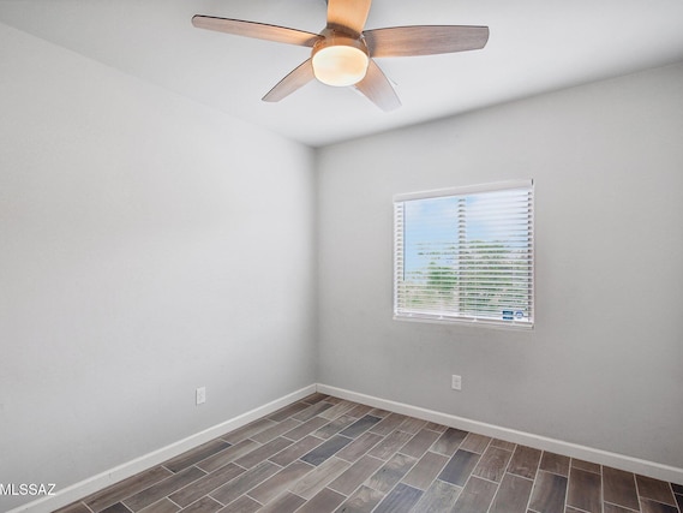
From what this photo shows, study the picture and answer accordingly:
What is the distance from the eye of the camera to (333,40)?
1.60 m

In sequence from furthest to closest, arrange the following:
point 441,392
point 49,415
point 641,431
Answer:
point 441,392
point 641,431
point 49,415

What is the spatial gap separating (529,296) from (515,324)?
243 millimetres

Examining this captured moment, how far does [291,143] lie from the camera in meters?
3.74

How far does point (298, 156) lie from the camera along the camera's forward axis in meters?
3.82

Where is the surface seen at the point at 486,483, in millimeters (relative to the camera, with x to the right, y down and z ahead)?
(899, 1407, 2343)

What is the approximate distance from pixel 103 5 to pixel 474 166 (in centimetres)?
261

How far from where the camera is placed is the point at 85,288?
221cm

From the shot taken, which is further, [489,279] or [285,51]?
[489,279]

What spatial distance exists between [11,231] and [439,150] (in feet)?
9.82

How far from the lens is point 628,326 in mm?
2477

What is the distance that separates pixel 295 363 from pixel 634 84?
3.47 metres

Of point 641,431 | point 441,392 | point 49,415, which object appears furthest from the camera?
point 441,392

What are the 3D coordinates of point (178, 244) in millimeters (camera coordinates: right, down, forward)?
(-1193, -87, 2717)

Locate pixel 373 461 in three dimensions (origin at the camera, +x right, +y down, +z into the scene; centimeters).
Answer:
(22, 142, 260)

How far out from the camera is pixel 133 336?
8.02ft

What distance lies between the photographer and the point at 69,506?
2.08 m

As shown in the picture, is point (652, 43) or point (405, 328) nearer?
point (652, 43)

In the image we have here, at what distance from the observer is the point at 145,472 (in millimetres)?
2436

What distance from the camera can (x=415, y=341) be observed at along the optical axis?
3.35 meters

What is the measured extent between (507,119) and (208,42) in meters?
2.19

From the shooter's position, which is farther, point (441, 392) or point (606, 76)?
point (441, 392)

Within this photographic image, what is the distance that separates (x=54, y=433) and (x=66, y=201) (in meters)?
1.31
